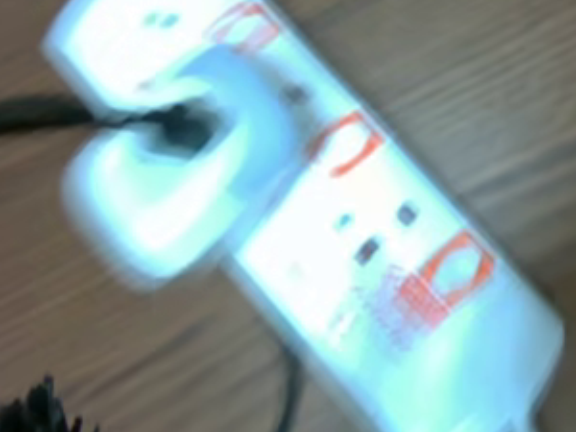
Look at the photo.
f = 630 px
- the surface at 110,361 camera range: 26.2 centimetres
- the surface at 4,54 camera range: 28.1 centimetres
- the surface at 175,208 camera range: 18.7 centimetres
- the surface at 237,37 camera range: 21.7 centimetres
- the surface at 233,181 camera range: 18.2 centimetres
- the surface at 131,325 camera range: 25.8 centimetres
